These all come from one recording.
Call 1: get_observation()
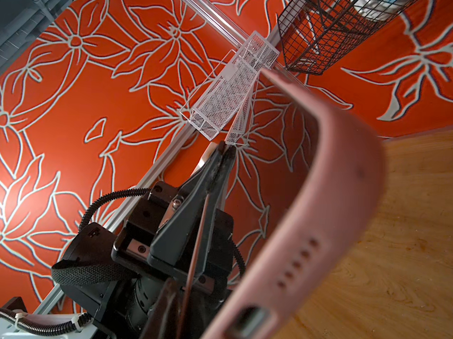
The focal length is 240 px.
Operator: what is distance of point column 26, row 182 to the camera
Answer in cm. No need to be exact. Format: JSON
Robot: {"estimate_cm": 60}
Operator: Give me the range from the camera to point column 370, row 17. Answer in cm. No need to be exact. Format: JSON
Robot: {"estimate_cm": 31}
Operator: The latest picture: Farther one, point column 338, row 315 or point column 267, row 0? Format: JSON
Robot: {"estimate": "point column 267, row 0"}
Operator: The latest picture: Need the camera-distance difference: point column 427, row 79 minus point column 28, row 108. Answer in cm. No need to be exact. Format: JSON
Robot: {"estimate_cm": -10}
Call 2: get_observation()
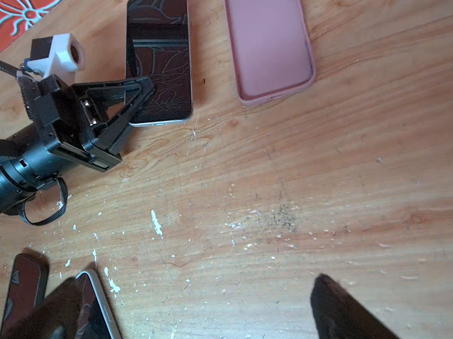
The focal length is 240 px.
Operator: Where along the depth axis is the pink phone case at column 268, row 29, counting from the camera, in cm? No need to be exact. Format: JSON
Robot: {"estimate_cm": 24}
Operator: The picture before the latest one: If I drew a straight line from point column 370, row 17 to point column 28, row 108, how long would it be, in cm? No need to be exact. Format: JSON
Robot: {"estimate_cm": 80}
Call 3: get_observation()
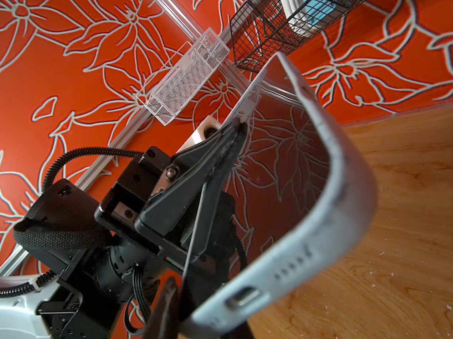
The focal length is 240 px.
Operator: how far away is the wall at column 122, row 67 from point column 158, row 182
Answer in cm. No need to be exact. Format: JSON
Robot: {"estimate_cm": 66}
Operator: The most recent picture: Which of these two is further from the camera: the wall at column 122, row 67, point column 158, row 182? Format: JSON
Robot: {"estimate": "wall at column 122, row 67"}
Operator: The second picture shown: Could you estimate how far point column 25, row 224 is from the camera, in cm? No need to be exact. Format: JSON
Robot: {"estimate_cm": 35}
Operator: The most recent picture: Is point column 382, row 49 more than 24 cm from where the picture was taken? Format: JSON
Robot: {"estimate": true}
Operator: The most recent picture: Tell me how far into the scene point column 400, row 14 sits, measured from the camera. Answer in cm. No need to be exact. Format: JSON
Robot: {"estimate_cm": 44}
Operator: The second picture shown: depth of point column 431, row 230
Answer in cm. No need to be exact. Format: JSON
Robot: {"estimate_cm": 19}
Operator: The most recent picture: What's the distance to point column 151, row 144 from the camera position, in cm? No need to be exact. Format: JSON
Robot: {"estimate_cm": 72}
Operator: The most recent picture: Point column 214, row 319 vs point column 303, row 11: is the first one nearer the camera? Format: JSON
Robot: {"estimate": true}
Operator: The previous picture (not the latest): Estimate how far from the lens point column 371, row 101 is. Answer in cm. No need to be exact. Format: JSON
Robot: {"estimate_cm": 21}
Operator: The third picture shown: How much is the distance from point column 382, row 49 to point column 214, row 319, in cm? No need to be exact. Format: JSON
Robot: {"estimate_cm": 60}
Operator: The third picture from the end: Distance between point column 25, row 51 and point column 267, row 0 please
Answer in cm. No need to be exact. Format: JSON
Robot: {"estimate_cm": 69}
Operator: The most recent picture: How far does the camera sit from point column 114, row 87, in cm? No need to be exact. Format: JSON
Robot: {"estimate_cm": 67}
